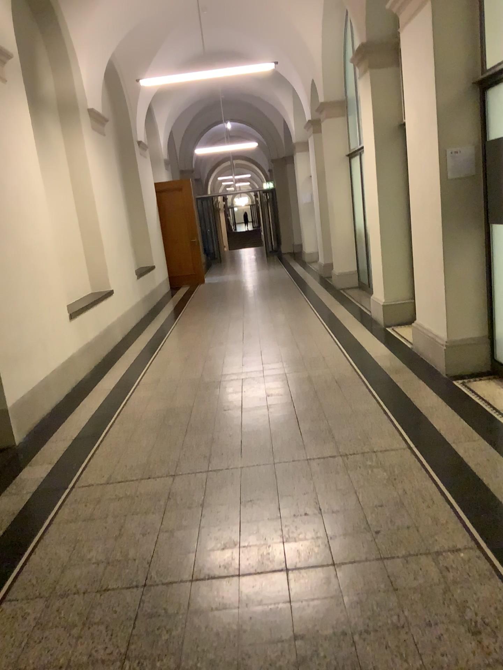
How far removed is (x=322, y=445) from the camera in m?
3.51

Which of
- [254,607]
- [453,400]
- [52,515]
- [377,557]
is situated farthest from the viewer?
[453,400]

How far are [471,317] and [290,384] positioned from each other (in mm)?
1563

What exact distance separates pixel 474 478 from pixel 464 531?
0.47 meters

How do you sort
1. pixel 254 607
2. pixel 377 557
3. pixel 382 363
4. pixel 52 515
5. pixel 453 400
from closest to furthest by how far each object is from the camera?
pixel 254 607 < pixel 377 557 < pixel 52 515 < pixel 453 400 < pixel 382 363

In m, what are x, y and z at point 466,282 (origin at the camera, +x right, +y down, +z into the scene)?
(1.68, -0.40, 4.39)

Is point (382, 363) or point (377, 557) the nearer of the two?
point (377, 557)

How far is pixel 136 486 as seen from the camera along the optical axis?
323cm

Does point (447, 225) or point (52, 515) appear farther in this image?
point (447, 225)

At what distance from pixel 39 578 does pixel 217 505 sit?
2.96 ft

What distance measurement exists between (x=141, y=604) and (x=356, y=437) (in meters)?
1.78

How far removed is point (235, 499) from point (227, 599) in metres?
0.78

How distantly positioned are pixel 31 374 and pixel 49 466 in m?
1.12

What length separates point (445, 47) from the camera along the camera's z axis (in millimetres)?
4004

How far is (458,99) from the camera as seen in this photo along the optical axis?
161 inches

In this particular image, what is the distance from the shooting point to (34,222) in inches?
190

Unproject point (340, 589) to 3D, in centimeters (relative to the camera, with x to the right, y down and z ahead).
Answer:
(34, 100, 218)

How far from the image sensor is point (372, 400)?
13.6 feet

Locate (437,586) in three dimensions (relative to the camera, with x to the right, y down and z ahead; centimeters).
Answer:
(71, 97, 213)

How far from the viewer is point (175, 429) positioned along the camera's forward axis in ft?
13.4

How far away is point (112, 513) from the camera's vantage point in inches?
116

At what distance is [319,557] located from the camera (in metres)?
2.39

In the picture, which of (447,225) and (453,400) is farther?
(447,225)
